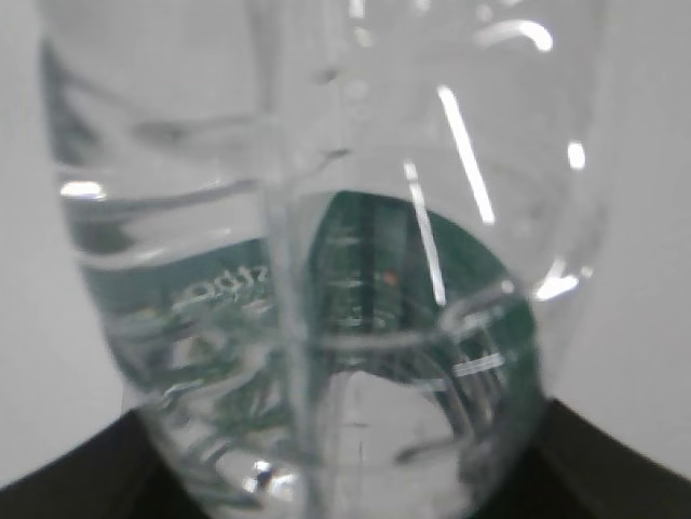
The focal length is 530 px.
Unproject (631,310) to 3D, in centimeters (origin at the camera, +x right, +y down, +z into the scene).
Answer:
(14.9, 3.7, 28.2)

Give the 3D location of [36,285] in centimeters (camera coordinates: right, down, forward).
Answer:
(-19.1, 2.8, 32.7)

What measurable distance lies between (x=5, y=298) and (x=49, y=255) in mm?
41

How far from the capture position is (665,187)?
0.29 metres

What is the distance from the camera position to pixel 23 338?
0.32 m

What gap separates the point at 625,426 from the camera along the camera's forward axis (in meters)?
0.27

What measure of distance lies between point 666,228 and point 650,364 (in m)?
0.07

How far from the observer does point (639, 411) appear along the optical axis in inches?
10.73

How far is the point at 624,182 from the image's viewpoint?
0.947 ft

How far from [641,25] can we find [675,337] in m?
0.17

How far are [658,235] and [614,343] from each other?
0.204 feet

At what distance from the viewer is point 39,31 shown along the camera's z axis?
335mm

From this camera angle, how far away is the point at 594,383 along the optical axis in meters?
0.28

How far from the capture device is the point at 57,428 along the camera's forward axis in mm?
326

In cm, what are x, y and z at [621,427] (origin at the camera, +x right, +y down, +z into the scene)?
(14.0, 9.6, 27.4)

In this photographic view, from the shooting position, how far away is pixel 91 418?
341 mm
